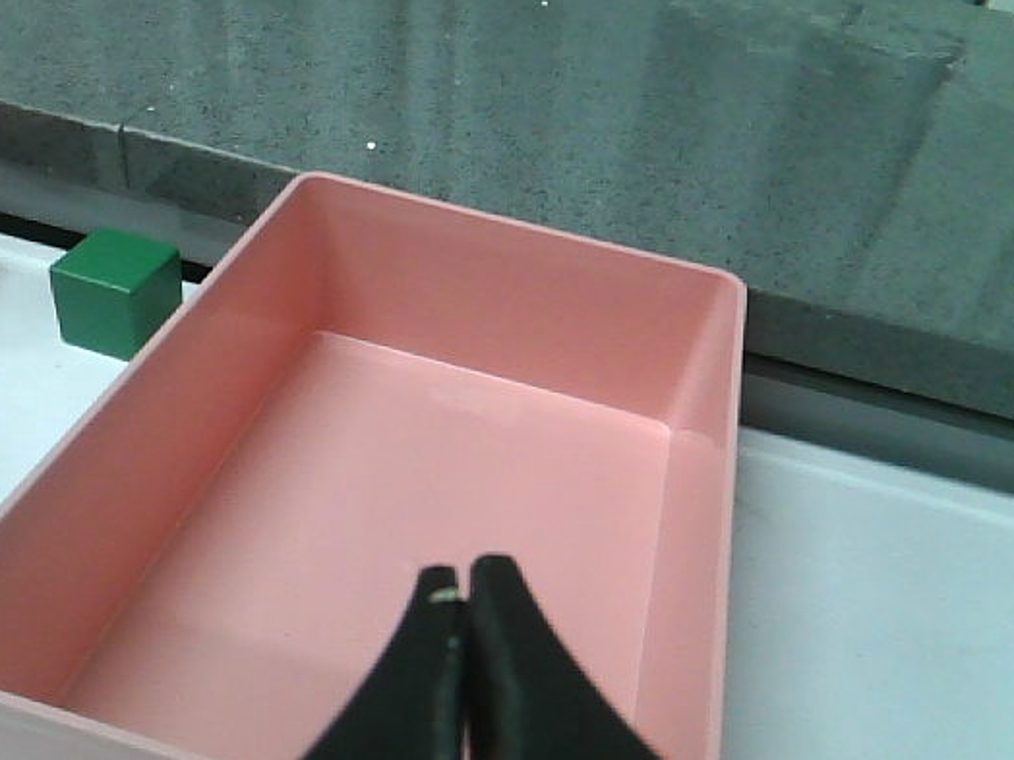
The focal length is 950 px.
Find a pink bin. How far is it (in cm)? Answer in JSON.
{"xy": [101, 515], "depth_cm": 36.8}
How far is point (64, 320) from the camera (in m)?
0.524
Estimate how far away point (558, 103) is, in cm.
64.5
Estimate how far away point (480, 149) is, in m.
0.576
